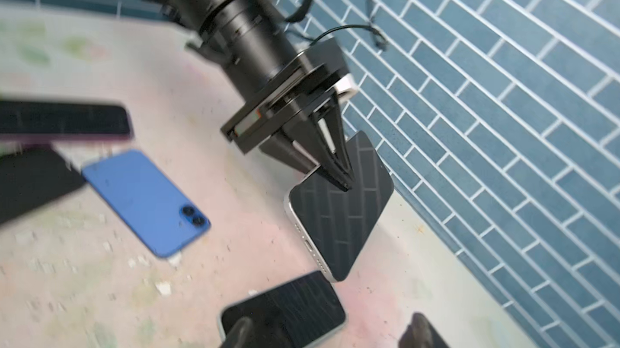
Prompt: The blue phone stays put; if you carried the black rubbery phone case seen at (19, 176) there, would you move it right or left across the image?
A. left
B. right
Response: B

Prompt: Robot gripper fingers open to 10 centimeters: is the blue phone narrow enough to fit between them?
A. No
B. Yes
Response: B

